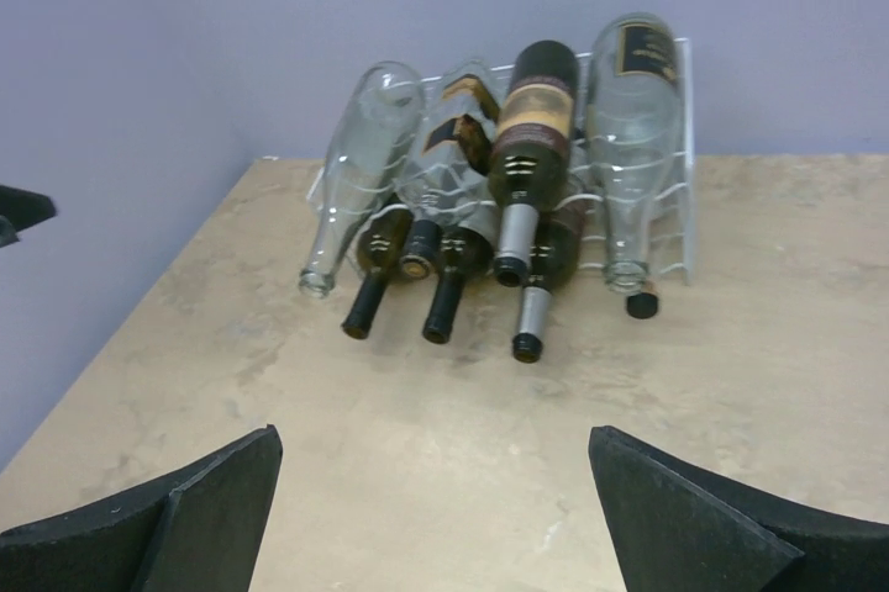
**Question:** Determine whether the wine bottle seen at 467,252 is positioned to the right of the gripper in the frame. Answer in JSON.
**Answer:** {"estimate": true}

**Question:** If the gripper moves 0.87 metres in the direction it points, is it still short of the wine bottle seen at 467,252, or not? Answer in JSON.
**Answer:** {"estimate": false}

